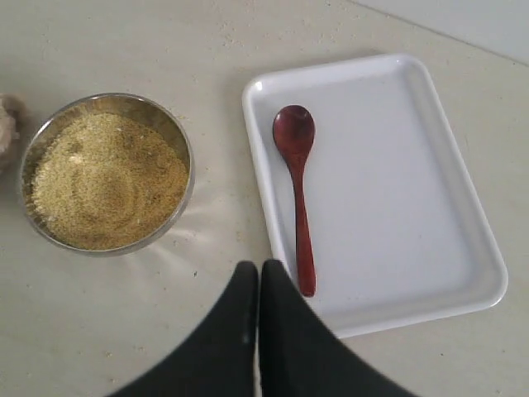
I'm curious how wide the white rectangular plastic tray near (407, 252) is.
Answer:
about 19.3 cm
